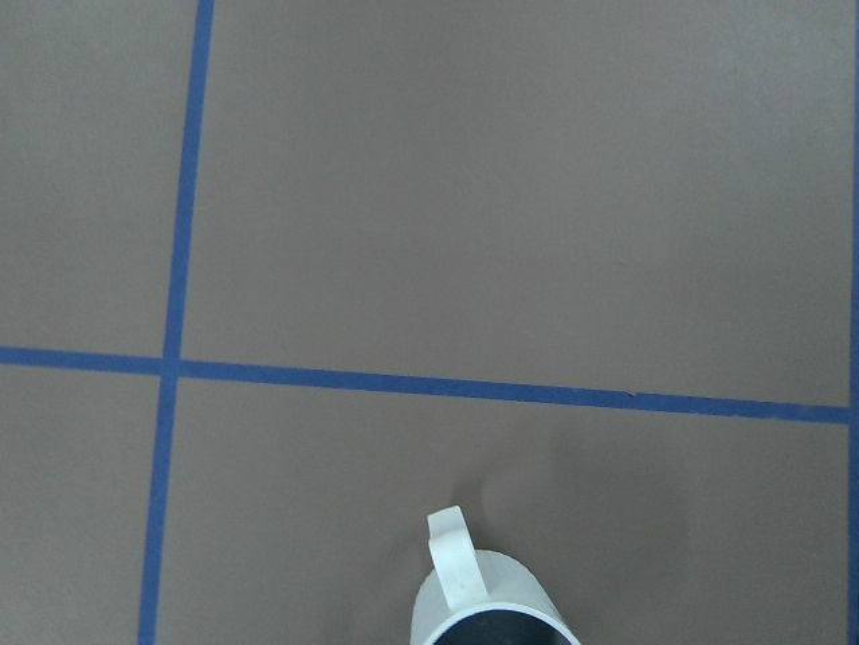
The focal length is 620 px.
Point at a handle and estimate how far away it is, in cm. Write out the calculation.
Position in the image: (451, 550)
Opposite edges: (433, 563), (474, 551)
Apparent size = sqrt((474 - 433)^2 + (563 - 551)^2) = 43 px
Actual size ≈ 2.0 cm
Distance = focal length * actual size / apparent size = 620 * 2.0 / 43 = 28.8 cm
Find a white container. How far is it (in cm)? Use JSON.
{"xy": [481, 598], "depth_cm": 27.9}
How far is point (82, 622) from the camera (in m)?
0.361
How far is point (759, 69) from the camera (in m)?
0.394
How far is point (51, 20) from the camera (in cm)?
39.5
